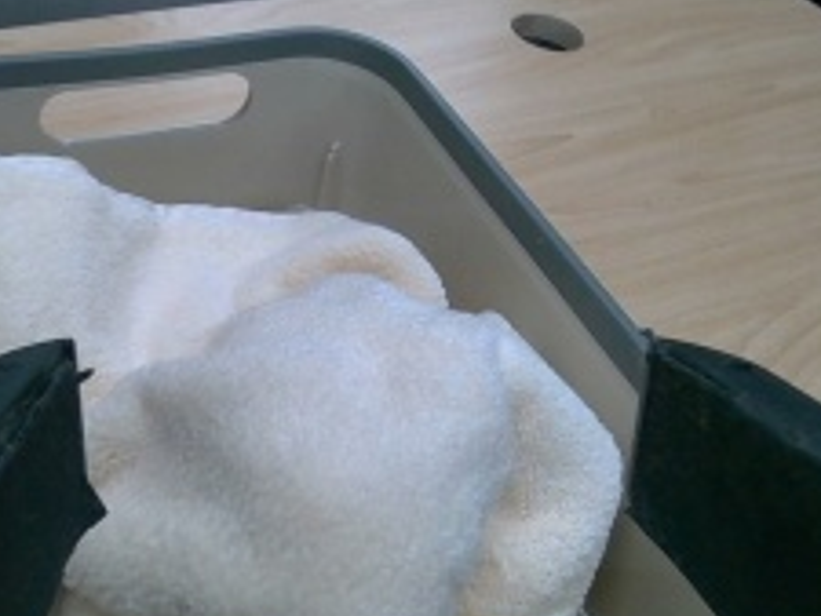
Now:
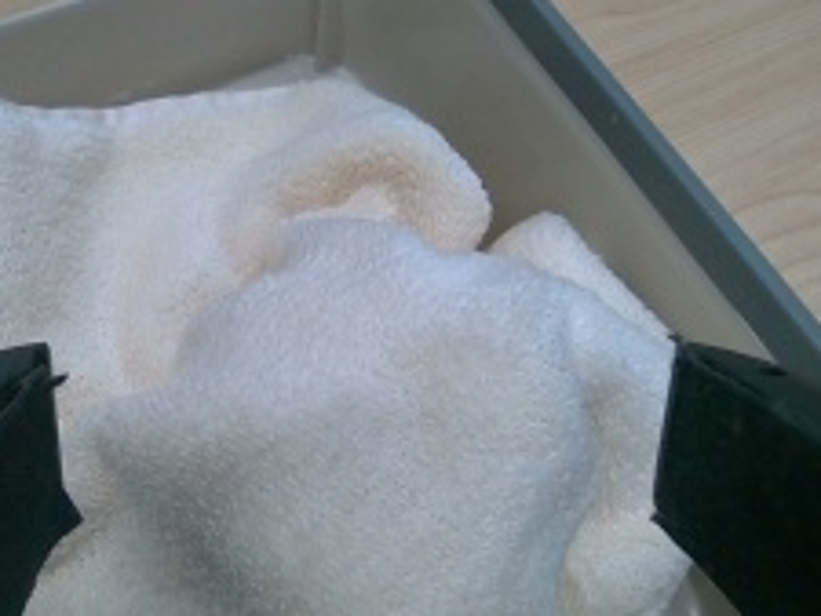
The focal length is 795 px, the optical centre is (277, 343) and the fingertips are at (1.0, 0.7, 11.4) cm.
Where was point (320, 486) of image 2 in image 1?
[313, 412]
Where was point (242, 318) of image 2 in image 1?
[262, 319]
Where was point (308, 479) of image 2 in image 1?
[305, 407]
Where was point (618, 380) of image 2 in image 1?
[532, 392]
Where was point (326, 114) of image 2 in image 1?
[325, 229]
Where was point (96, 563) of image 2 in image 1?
[123, 488]
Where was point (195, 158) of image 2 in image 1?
[220, 251]
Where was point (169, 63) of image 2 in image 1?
[206, 193]
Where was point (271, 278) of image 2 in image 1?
[283, 300]
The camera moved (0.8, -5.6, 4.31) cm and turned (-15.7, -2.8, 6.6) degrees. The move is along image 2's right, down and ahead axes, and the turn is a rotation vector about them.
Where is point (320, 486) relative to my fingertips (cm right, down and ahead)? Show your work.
In image 1: (313, 412)
Lens distortion: small
With the camera's turn undone = (313, 412) rotated by (15.7, 2.8, -6.6) degrees = (348, 185)
Shift in y = 185 - 486 = -301 px
Pixels from centre = 185 - 343 = -158 px
Depth = (focal length * move down - pixels from centre * move ahead) / shift = (795 * (-5.6) - (-158) * 4.31) / (-301) = (-4452 - (-680.98)) / (-301) = -3771.02 / (-301) = 12.5 cm
Right of the camera = (x - centre x) * depth / focal length = (320 - 277) * 12.5 / 795 = 0.7 cm
Down from the camera = (y - centre y) * depth / focal length = (486 - 343) * 12.5 / 795 = 2.2 cm
From the fingertips = (right, down, depth) - fingertips = (0.7, 2.2, 12.5) - (1.0, 0.7, 11.4) = (-0.3, 1.5, 1.1) cm
Between the fingers? maybe
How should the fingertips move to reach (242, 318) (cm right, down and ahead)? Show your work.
In image 1: (262, 319)
Lens distortion: small
With the camera's turn undone = (262, 319) rotated by (15.7, 2.8, -6.6) degrees = (285, 94)
Shift in y = 94 - 318 = -224 px
Pixels from centre = 94 - 343 = -249 px
Depth = (focal length * move down - pixels from centre * move ahead) / shift = (795 * (-5.6) - (-249) * 4.31) / (-224) = (-4452 - (-1073.19)) / (-224) = -3378.81 / (-224) = 15.1 cm
Right of the camera = (x - centre x) * depth / focal length = (242 - 277) * 15.1 / 795 = -0.7 cm
Down from the camera = (y - centre y) * depth / focal length = (318 - 343) * 15.1 / 795 = -0.5 cm
From the fingertips = (right, down, depth) - fingertips = (-0.7, -0.5, 15.1) - (1.0, 0.7, 11.4) = (-1.7, -1.2, 3.7) cm
Between the fingers? no
